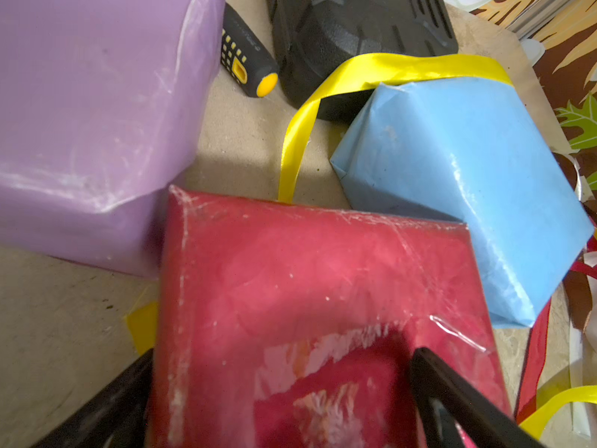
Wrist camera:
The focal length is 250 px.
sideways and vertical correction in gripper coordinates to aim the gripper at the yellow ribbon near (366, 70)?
right: 4.3 centimetres and up: 9.5 centimetres
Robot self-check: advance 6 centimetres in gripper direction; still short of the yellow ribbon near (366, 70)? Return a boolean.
true
